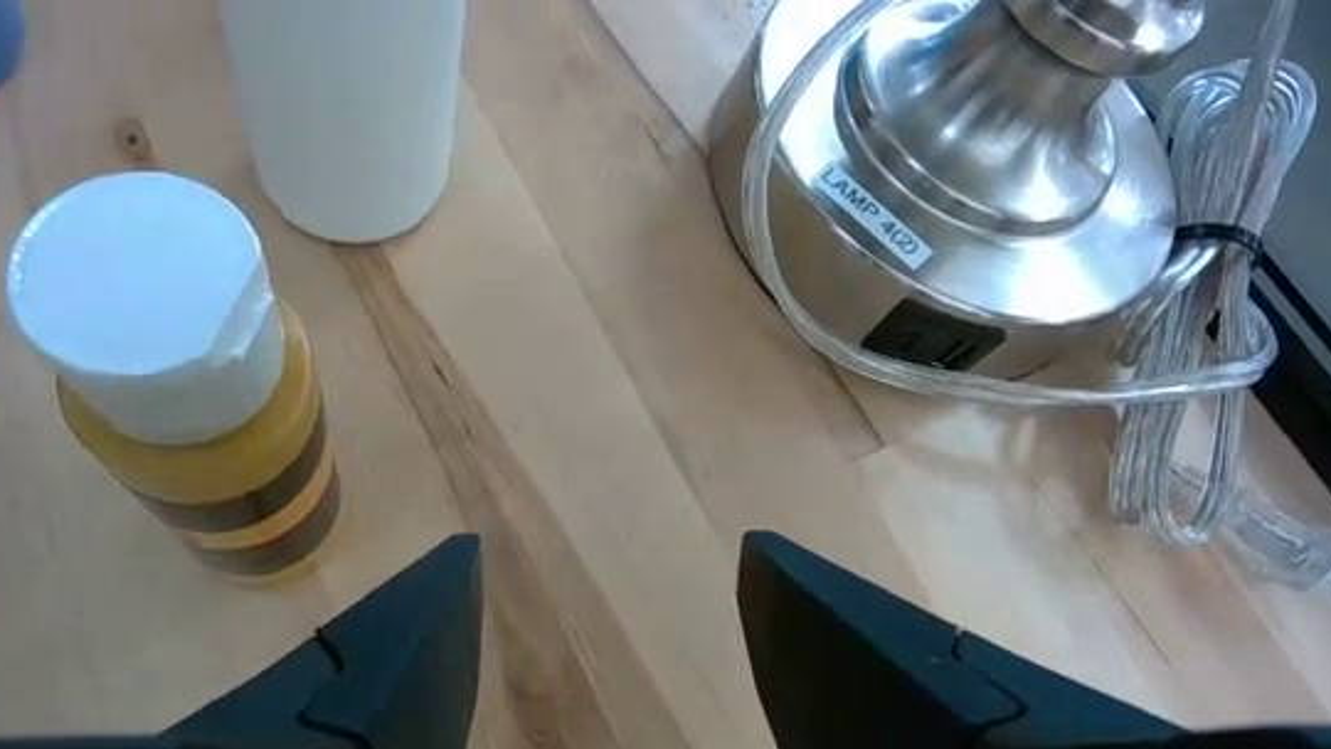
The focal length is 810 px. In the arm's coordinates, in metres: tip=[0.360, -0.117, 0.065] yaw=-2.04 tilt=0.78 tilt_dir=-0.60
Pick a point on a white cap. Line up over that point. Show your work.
White cap: at (176, 370)
Going straight down, the gripper lands at: (555, 658)
Offset right in the picture: about -0.056 m
Offset up in the picture: about 0.014 m
Picture right, in the arm's axes = (cos(yaw), sin(yaw)) = (cos(-2.04), sin(-2.04)) = (-0.452, -0.892)
Picture up, in the arm's axes = (-sin(yaw), cos(yaw)) = (0.892, -0.452)
Move = offset right * picture right + offset up * picture up = -0.056 * (-0.452, -0.892) + 0.014 * (0.892, -0.452) = (0.038, 0.044) m
Goal = tip + move = (0.360, -0.117) + (0.038, 0.044) = (0.398, -0.073) m
Length of the move = sqrt(0.038^2 + 0.044^2) = 0.058 m
Already lined up (within 0.02 m)? 0.058 >= 0.02, so no
